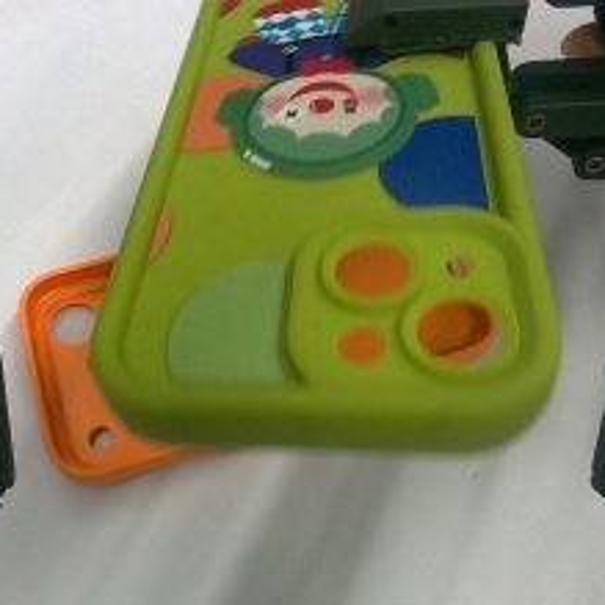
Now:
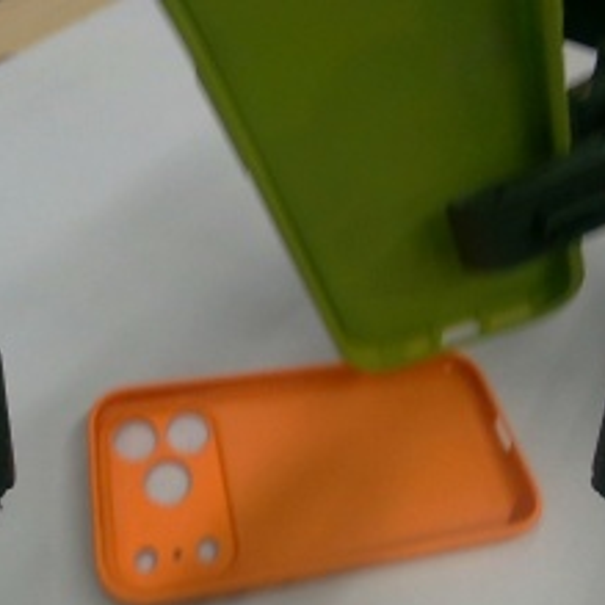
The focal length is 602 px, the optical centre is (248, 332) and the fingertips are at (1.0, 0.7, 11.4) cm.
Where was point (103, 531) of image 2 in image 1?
[51, 417]
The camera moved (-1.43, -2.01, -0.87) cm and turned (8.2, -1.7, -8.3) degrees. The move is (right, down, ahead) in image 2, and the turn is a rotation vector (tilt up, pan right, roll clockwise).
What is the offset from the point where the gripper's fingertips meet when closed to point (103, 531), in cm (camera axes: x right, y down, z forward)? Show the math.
Match in image 1: (51, 417)
Lens distortion: small
Corrected for the turn = (51, 417) rotated by (-8.2, 1.7, 8.3) degrees = (49, 477)
Shift in x = 49 − 103 = -54 px
Pixels from centre = 49 − 248 = -199 px
Depth = (focal length × move right − pixels from centre × move ahead) ÷ shift = (602 × (-1.43) − (-199) × (-0.87)) ÷ (-54) = (-860.86 − 173.13) ÷ (-54) = -1033.99 ÷ (-54) = 19.1 cm
Right of the camera = (x − centre x) × depth ÷ focal length = (103 − 248) × 19.1 ÷ 602 = -4.6 cm
Down from the camera = (y − centre y) × depth ÷ focal length = (531 − 332) × 19.1 ÷ 602 = 6.3 cm
From the fingertips = (right, down, depth) − fingertips = (-4.6, 6.3, 19.1) − (1.0, 0.7, 11.4) = (-5.6, 5.6, 7.7) cm
If I closed now, would that point be between the fingertips? no
